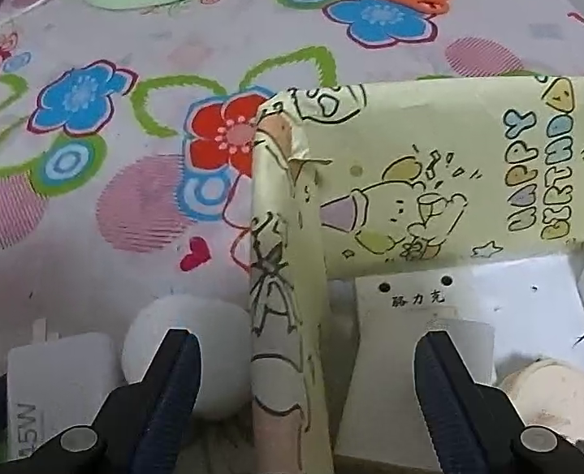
Which is closer to where the photo was taken from, the surface at column 92, row 227 or the surface at column 356, row 372?
The surface at column 356, row 372 is closest.

The surface at column 542, row 239 closer than the surface at column 196, row 250?
Yep.

Where along the depth axis is the surface at column 280, row 205, counting from the camera?
About 4.3 inches from the camera.

How far into the scene is the surface at column 328, row 128, counting from the camera?
About 5.2 inches.

Is the surface at column 429, row 171 more distant from the camera than 2 inches?
Yep.

How much is the distance from the surface at column 429, row 171 to the surface at column 196, row 250?
roughly 4.6 inches

From the surface at column 92, row 227, how far is the surface at column 328, row 128?
Straight line: 6.1 inches.

The surface at column 356, row 372 from the surface at column 280, row 205, distance?
Around 2.3 inches, point to point.

